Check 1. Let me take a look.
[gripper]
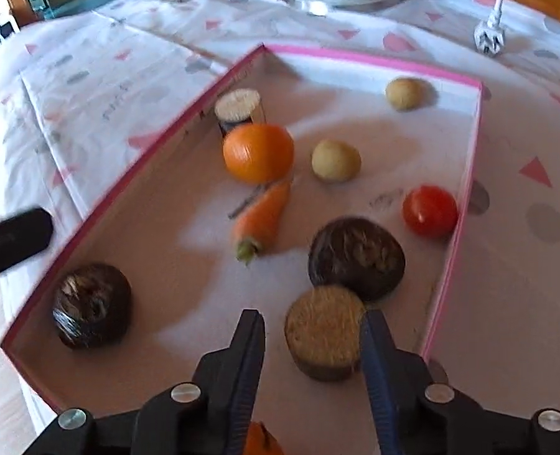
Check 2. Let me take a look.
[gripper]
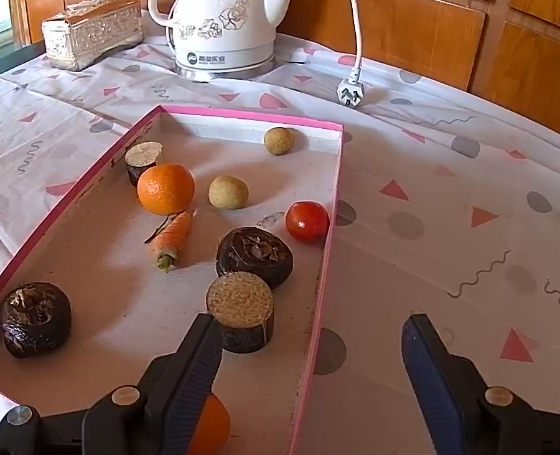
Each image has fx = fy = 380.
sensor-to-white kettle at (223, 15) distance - 43 cm.
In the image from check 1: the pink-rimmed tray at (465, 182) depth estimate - 18 cm.
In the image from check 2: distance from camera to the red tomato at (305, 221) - 25 cm.
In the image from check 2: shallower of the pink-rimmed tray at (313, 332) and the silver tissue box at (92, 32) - The pink-rimmed tray.
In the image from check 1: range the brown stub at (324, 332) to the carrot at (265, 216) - 8 cm.
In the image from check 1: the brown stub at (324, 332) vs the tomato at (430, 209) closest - The brown stub.
